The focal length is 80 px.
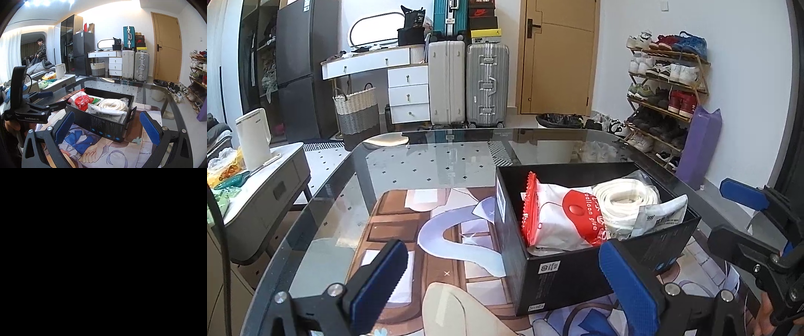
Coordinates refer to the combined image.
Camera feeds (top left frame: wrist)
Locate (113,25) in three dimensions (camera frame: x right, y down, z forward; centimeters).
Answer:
(17.1, -196.0, 181.6)

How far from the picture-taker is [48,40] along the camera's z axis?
2197 millimetres

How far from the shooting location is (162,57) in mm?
1683

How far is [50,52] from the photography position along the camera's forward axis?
8.116ft

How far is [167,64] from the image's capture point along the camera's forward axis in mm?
1709

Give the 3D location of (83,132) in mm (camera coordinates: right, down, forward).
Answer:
(-65, 117, 187)

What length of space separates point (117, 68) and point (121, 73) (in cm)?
15.1

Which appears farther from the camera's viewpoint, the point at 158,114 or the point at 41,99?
the point at 41,99

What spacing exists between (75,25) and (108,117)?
9.892ft

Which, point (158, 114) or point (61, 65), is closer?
point (158, 114)

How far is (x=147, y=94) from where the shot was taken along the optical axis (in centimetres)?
39.1

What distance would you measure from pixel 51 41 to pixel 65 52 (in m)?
1.02

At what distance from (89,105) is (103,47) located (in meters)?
2.39

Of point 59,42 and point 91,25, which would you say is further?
point 59,42

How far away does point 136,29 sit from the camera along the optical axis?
1641mm

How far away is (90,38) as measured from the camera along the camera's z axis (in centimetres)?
207.8

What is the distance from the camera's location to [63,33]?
2080 mm
